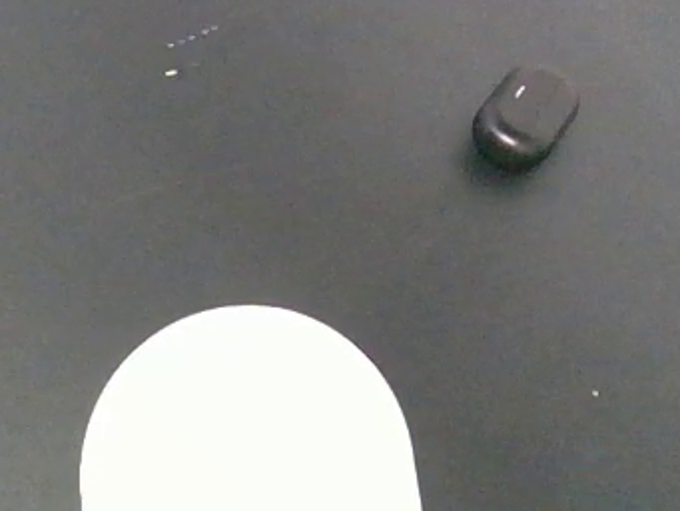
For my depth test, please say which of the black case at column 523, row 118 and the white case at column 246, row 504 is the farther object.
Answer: the black case
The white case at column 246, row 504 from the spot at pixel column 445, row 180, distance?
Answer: 32.3cm
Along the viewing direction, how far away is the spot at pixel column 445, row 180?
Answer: 41.2cm
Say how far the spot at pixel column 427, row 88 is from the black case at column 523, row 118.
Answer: 5.7cm
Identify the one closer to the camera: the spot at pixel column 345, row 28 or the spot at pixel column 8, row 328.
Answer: the spot at pixel column 8, row 328
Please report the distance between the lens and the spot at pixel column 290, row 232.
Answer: 37.9cm
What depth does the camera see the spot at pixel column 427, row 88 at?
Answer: 44.7cm
